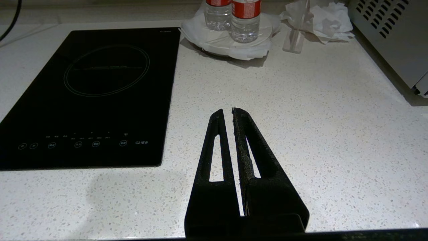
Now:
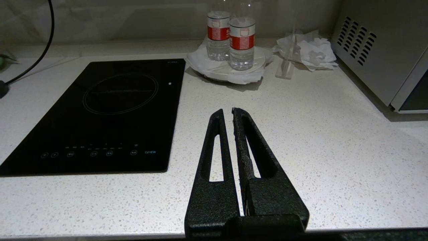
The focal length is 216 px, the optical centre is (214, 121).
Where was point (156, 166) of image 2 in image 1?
[149, 159]
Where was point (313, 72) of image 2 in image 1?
[326, 45]
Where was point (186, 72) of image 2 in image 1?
[181, 44]
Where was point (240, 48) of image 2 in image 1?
[243, 16]
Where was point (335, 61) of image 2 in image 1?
[351, 31]
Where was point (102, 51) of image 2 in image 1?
[84, 17]
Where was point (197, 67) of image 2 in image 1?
[193, 38]
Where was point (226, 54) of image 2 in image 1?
[227, 22]
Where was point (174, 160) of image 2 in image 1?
[168, 151]
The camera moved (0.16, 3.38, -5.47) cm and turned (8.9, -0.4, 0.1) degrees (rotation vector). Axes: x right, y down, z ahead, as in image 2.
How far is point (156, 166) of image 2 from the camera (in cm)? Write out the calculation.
In image 1: (149, 159)
Lens distortion: small
With the camera's turn undone = (149, 159) rotated by (-8.9, 0.4, -0.1) degrees = (148, 195)
Shift in y = 195 − 166 = 29 px
Pixels from centre = 195 − 121 = 74 px
Depth = (focal length × move down − pixels from centre × move ahead) / shift = (216 × 3.38 − 74 × (-5.47)) / 29 = (730.08 − (-404.78)) / 29 = 1134.86 / 29 = 39.1 cm
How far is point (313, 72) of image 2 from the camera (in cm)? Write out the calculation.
In image 1: (326, 45)
Lens distortion: small
With the camera's turn undone = (326, 45) rotated by (-8.9, 0.4, -0.1) degrees = (323, 81)
Shift in x = 323 − 313 = 10 px
Pixels from centre = 323 − 214 = 109 px
Depth = (focal length × move right − pixels from centre × move ahead) / shift = (216 × 0.16 − 109 × (-5.47)) / 10 = (34.56 − (-596.23)) / 10 = 630.79 / 10 = 63.1 cm
